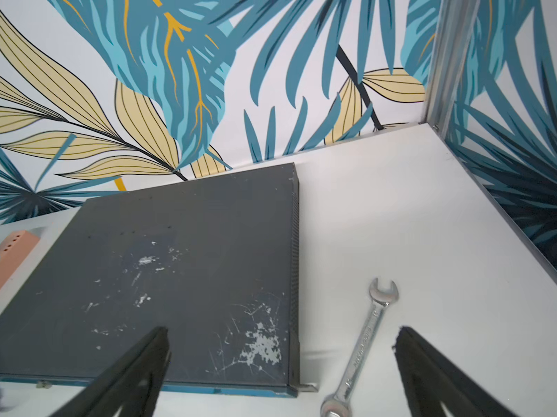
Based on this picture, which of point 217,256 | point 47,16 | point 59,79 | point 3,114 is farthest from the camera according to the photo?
point 3,114

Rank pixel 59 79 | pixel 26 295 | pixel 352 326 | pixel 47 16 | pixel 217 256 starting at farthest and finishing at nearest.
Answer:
pixel 59 79 → pixel 26 295 → pixel 47 16 → pixel 217 256 → pixel 352 326

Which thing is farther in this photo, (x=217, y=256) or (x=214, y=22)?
(x=214, y=22)

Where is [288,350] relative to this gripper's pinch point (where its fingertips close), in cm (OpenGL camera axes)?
(0.7, -7.5, -12.5)

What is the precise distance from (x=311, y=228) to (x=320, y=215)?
25 millimetres

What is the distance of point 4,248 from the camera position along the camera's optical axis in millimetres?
482

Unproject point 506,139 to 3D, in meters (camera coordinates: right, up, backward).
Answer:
(0.307, 0.087, -0.311)

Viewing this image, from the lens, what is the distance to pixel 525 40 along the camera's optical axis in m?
0.260

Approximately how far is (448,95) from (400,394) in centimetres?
43.3

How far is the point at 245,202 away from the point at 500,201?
0.384 meters

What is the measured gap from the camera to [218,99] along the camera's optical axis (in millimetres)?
426

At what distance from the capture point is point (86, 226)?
0.432 meters

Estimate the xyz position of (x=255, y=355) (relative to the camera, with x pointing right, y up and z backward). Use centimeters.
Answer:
(-2.2, -13.1, -22.6)

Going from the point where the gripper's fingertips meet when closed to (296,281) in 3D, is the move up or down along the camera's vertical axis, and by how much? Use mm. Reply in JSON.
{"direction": "down", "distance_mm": 33}

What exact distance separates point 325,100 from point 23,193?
0.716 m

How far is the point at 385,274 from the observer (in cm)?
28.3

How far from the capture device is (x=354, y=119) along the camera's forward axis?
46.0 cm

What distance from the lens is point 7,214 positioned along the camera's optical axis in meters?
0.603

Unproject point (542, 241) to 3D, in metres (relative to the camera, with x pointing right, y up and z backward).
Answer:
(0.333, -0.039, -0.292)

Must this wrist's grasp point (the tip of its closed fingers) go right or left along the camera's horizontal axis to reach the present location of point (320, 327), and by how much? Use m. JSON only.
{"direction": "right", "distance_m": 0.046}

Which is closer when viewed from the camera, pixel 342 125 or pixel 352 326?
pixel 352 326

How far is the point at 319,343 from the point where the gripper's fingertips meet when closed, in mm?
189

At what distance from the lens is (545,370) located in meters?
0.200

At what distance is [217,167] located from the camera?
1.727 feet

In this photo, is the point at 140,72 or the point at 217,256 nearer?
the point at 217,256

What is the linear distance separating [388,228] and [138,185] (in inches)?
21.19

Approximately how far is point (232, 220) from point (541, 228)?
0.399m
